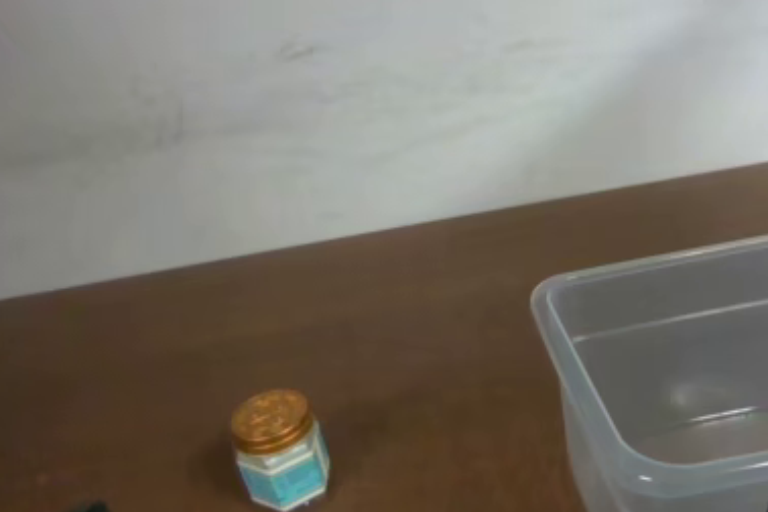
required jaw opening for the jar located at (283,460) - 4.1 cm
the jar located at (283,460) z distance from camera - 31.6 cm
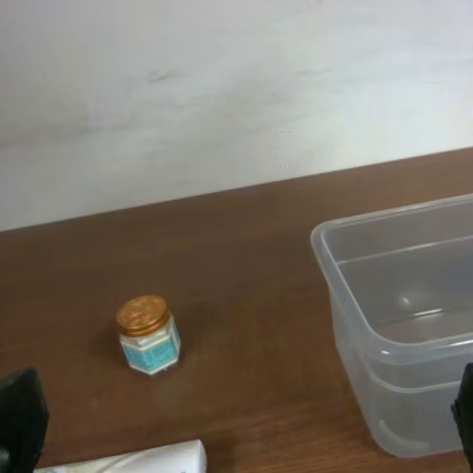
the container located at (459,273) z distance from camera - 33.3 cm
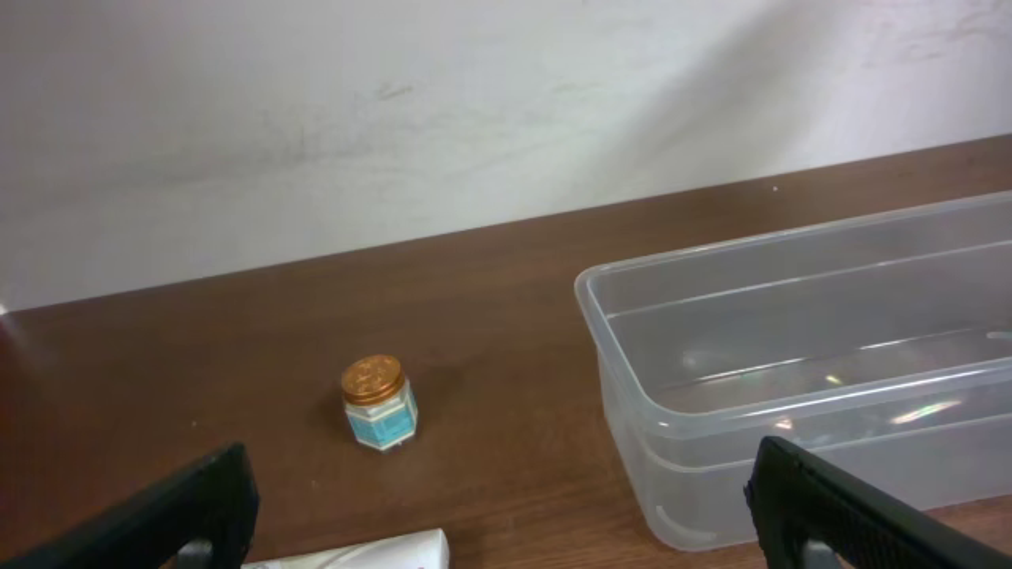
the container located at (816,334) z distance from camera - 34.0 cm
